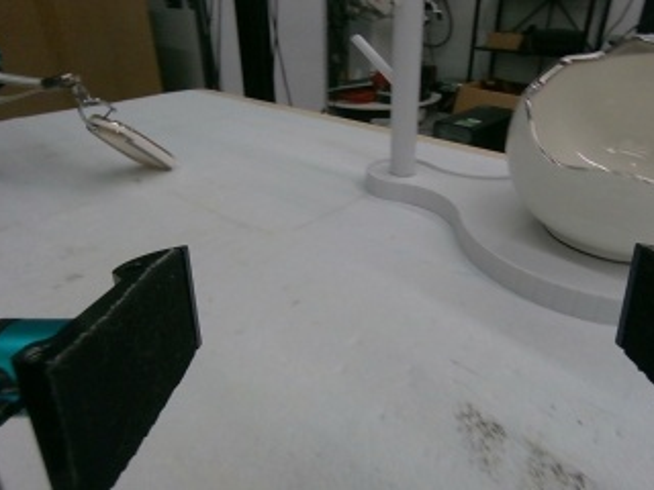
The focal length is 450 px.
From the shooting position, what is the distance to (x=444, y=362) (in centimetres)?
18.7

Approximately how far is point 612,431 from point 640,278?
0.327 ft

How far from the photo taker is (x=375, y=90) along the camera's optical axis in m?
3.050

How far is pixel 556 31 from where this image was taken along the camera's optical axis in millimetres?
2590

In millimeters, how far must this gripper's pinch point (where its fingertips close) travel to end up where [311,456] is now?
81

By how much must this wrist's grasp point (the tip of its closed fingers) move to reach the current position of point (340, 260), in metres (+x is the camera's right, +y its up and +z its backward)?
(-0.009, -0.003, -0.150)

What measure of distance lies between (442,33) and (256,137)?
10.462 feet

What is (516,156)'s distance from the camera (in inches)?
9.35

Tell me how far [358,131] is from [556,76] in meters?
0.264

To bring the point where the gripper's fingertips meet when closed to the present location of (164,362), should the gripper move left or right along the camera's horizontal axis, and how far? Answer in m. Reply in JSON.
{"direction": "left", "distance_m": 0.045}

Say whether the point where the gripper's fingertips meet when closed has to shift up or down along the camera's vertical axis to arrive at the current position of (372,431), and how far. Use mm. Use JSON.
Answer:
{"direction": "down", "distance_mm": 61}

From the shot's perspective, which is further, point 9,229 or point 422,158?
point 422,158

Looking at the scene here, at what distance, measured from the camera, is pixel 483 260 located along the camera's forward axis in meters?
0.245

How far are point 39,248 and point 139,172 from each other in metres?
0.131

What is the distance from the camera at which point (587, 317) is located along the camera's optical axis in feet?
0.676

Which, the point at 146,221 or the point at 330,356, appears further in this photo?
the point at 146,221

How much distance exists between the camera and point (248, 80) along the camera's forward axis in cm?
115.5

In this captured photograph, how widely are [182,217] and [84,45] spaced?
1564mm

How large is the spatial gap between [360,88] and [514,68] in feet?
3.401

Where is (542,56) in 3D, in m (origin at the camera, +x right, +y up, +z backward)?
(1.351, 1.186, -2.677)

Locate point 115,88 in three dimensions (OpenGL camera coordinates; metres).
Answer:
(-0.765, 0.568, -1.664)

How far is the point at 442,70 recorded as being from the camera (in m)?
3.306

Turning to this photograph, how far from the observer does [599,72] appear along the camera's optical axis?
0.254 metres

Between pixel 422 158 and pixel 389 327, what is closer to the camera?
pixel 389 327

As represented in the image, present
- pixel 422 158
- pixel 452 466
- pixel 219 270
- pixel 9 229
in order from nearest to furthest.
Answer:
pixel 452 466 → pixel 219 270 → pixel 9 229 → pixel 422 158

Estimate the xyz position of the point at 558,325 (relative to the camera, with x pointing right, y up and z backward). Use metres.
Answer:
(0.111, -0.039, -0.204)

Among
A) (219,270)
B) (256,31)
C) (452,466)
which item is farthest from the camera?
(256,31)
